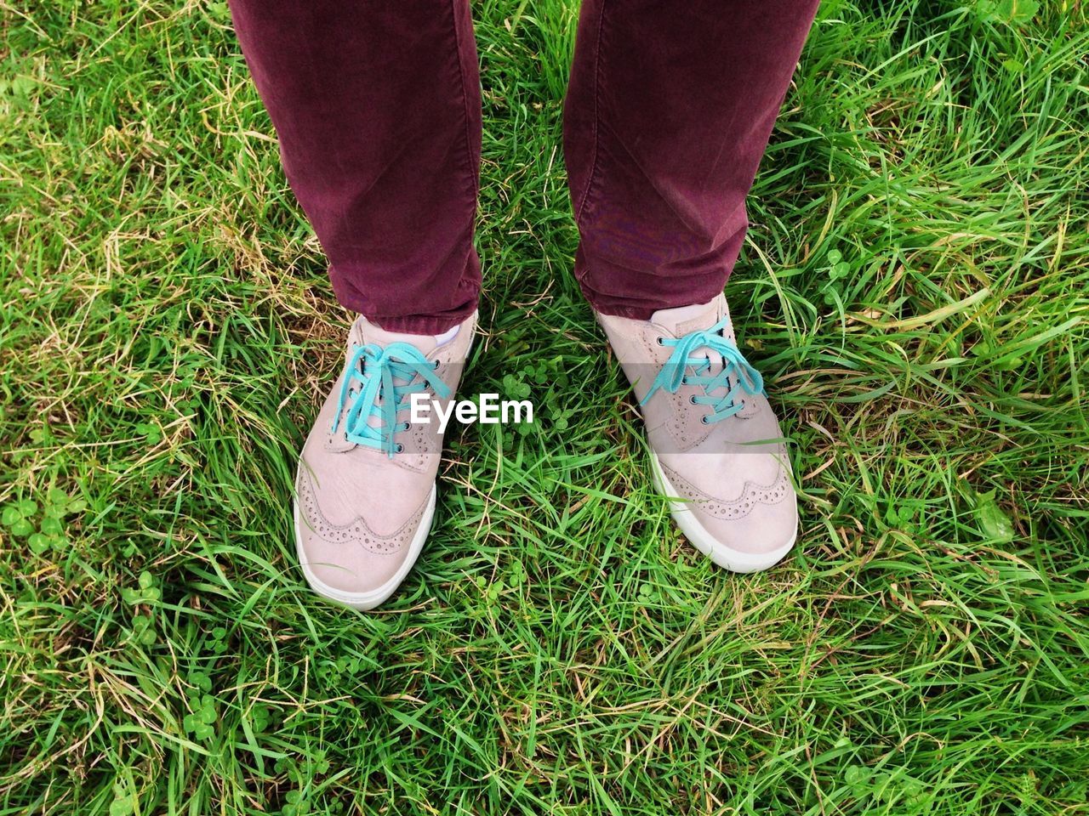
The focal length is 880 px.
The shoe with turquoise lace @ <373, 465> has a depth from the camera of 65.3 cm.
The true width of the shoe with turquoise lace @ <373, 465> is 9.9 cm.
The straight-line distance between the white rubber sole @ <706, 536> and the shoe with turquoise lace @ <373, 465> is 25.6 cm.
